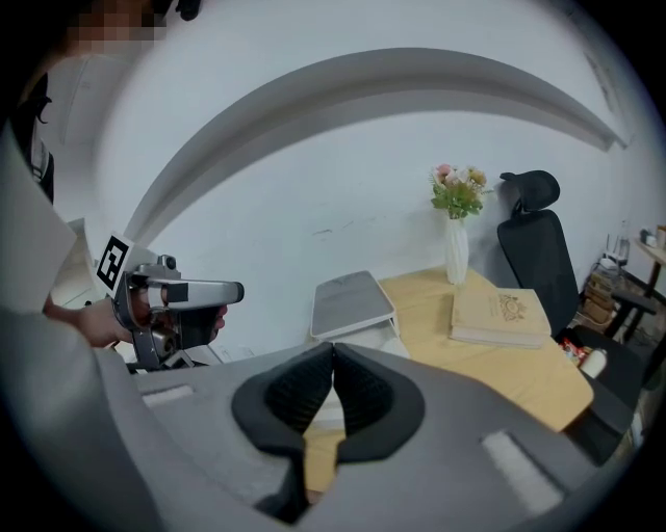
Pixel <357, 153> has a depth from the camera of 19.1 in.
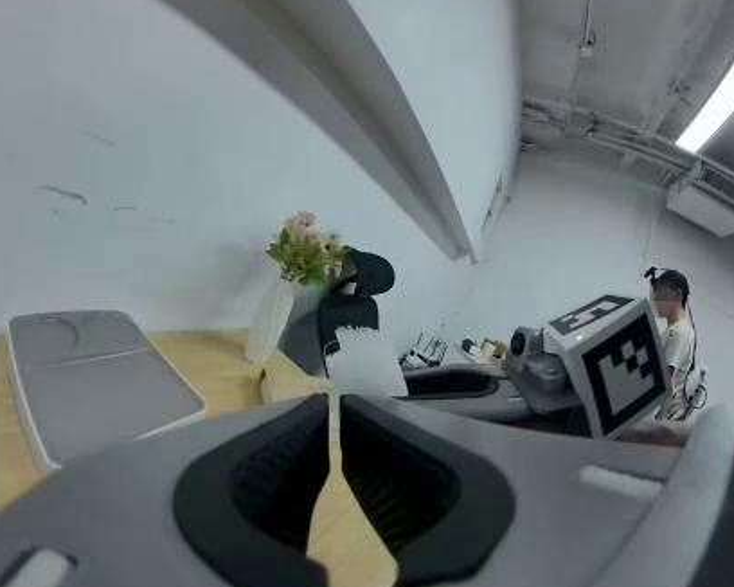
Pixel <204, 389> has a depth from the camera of 17.7 in.
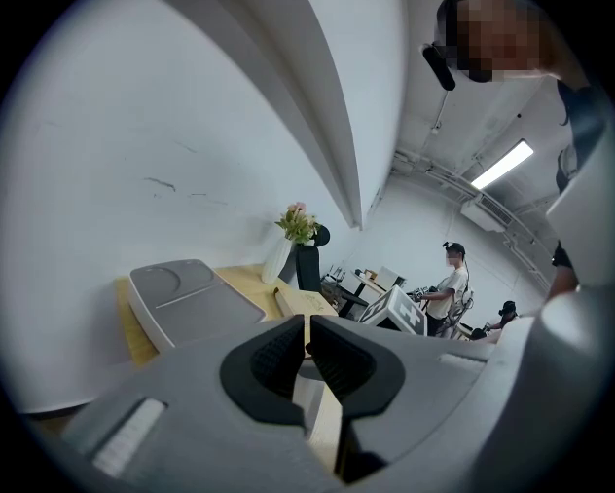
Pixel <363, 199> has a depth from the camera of 61.1 in.
